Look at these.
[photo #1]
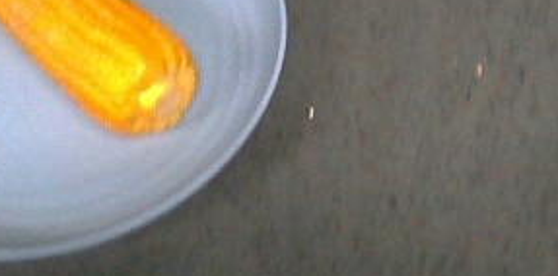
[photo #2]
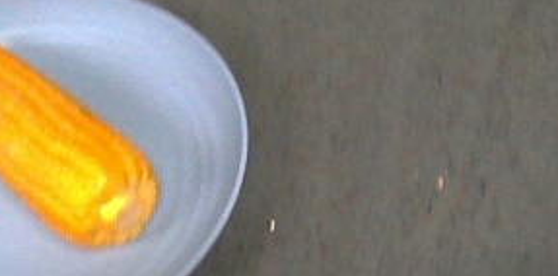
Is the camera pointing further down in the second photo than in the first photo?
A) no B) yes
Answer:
A) no
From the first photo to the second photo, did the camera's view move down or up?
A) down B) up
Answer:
B) up
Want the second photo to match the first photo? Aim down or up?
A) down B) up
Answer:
A) down
